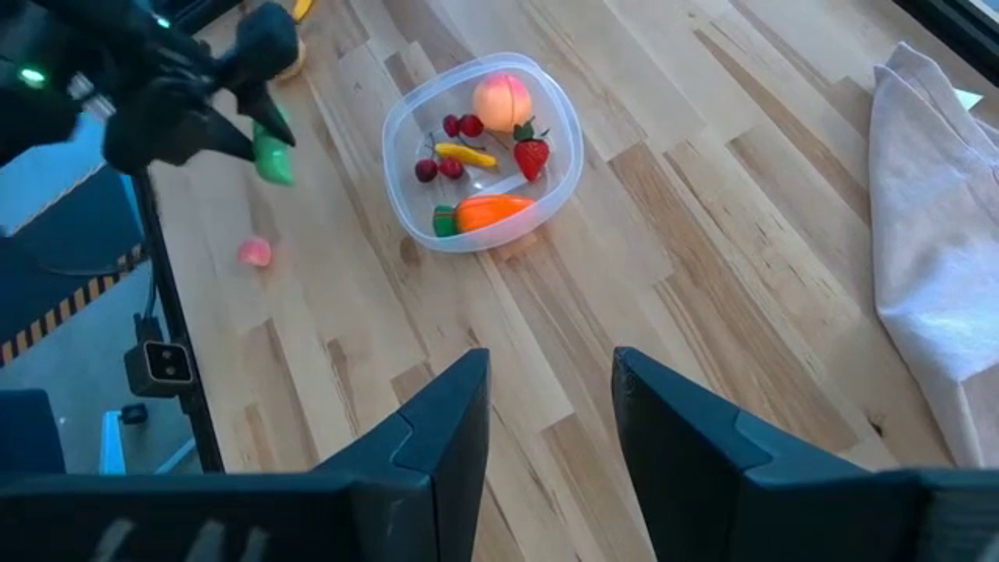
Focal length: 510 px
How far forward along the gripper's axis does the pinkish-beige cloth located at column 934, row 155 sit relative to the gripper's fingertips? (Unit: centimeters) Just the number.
29.3
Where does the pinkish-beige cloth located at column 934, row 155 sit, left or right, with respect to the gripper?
right
